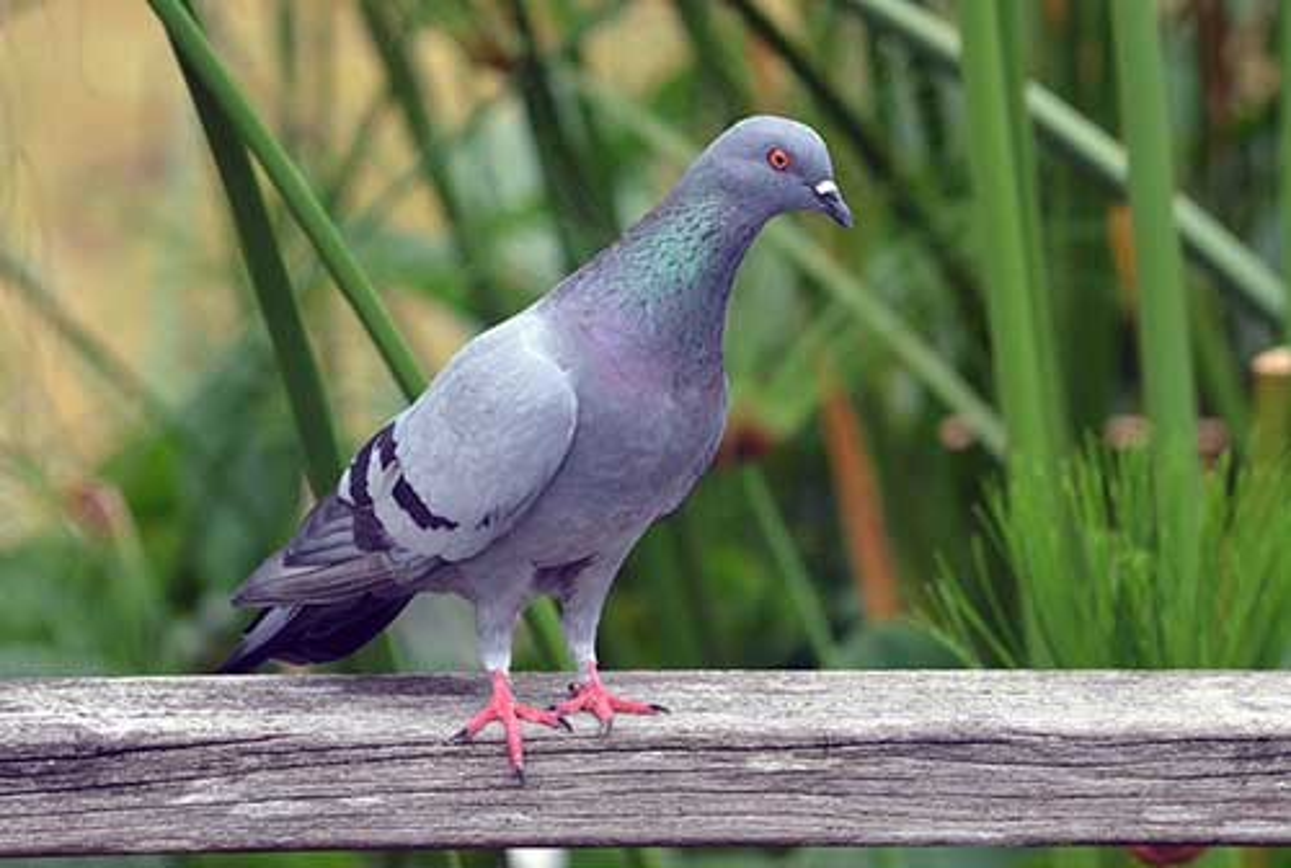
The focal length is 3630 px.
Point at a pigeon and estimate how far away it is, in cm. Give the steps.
Pixel: (546, 443)
Endpoints: (246, 670), (819, 138)
Size in the image = sqrt((819 - 246)^2 + (670 - 138)^2) = 782 px
True size: about 29.5 cm
Depth = focal length * true size / size in the image = 3630 * 29.5 / 782 = 136.9 cm
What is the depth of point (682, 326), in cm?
136.3
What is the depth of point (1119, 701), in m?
1.368
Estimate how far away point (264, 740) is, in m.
1.331
